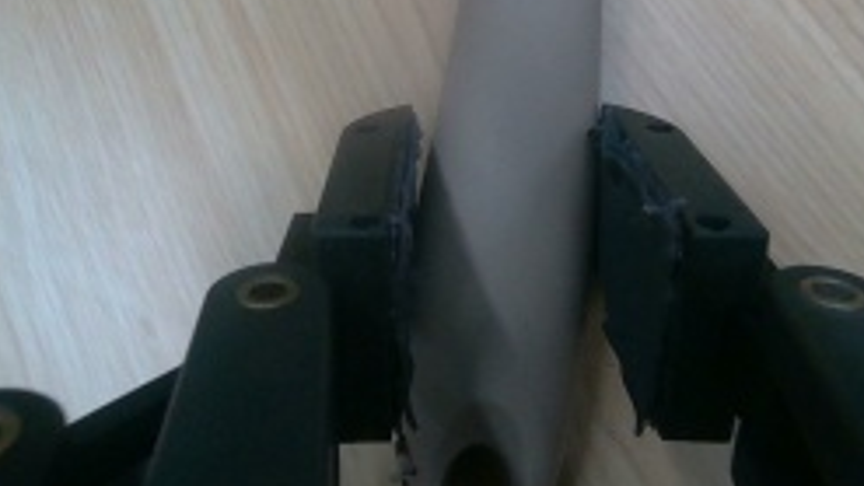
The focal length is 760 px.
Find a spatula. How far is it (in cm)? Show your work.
Pixel: (526, 89)
Endpoints: (435, 132), (589, 145)
Size in the image = sqrt((589 - 435)^2 + (145 - 132)^2) = 155 px
Physical size ≈ 1.9 cm
Depth = focal length * physical size / size in the image = 760 * 1.9 / 155 = 9.3 cm
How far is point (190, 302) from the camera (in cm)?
10.7
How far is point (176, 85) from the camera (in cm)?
12.0
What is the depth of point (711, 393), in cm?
7.4
